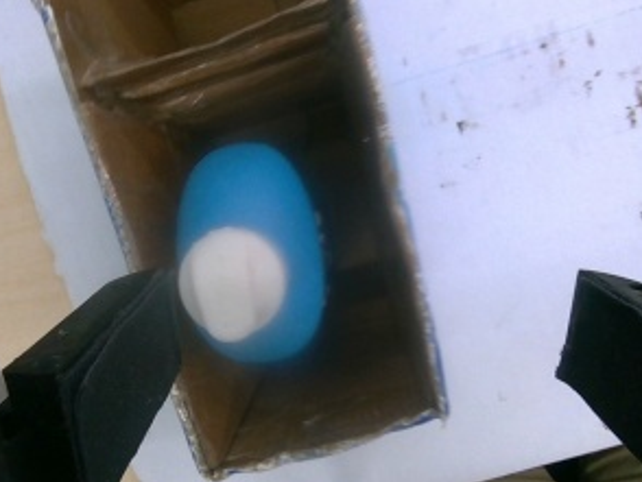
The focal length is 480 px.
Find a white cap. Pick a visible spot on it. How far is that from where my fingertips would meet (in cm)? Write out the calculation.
Where the fingertips would meet: pixel (363, 289), depth ≈ 11.4 cm
White cap: pixel (232, 273), depth ≈ 13.8 cm
Ahead = object depth - fingertip depth = 13.8 - 11.4 = 2.4 cm
Right of the fingertips ≈ -3.6 cm
Down from the fingertips ≈ -0.3 cm
Straight-line distance = √(ahead² + right² + down²) = √(2.4² + (-3.6)² + (-0.3)²) = 4.3 cm
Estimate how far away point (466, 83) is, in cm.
32.3
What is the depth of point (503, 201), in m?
0.331
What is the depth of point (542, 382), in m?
0.345
